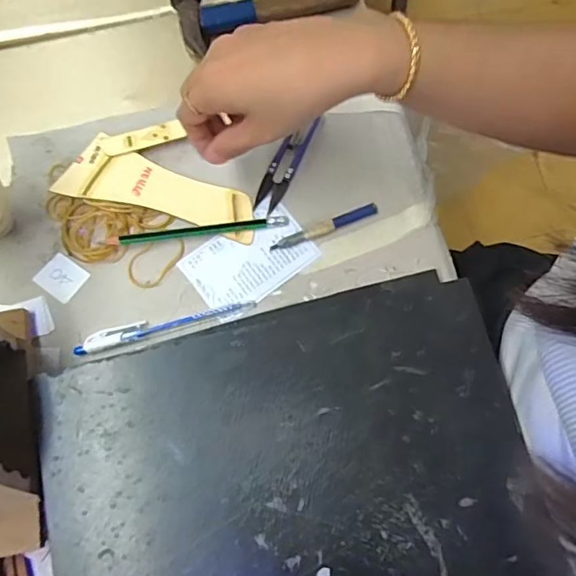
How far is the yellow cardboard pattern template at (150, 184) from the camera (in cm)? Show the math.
Edges: (63, 172), (251, 215)
Actual span across the view ≈ 15.7 cm
Apparent span = √((251 − 63)² + (215 − 172)²) = 193 px
Focal length ≈ 530 px
Distance from the camera = focal length × actual span / apparent span = 530 × 15.7 / 193 = 43.1 cm
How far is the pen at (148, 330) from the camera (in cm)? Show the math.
Edges: (73, 350), (254, 301)
Actual span across the view ≈ 14.2 cm
Apparent span = √((254 − 73)² + (350 − 301)²) = 188 px
Distance from the camera = focal length × actual span / apparent span = 530 × 14.2 / 188 = 40.0 cm
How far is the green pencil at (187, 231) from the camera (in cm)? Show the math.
Edges: (107, 241), (288, 220)
Actual span across the view ≈ 14.3 cm
Apparent span = √((288 − 107)² + (241 − 220)²) = 182 px
Distance from the camera = focal length × actual span / apparent span = 530 × 14.3 / 182 = 41.6 cm
